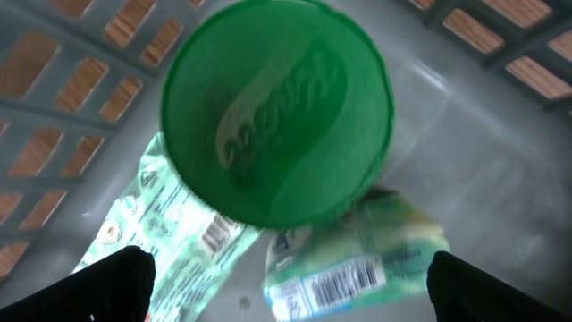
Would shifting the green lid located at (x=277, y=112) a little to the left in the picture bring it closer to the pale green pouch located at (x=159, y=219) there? yes
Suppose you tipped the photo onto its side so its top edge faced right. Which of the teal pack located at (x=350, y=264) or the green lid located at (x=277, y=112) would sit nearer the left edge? the teal pack
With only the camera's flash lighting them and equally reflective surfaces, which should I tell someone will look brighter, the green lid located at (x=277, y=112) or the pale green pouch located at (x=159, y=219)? the green lid
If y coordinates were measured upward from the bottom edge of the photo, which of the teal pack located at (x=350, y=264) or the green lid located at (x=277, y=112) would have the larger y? the green lid
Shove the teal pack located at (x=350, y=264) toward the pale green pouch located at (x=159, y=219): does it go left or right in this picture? left
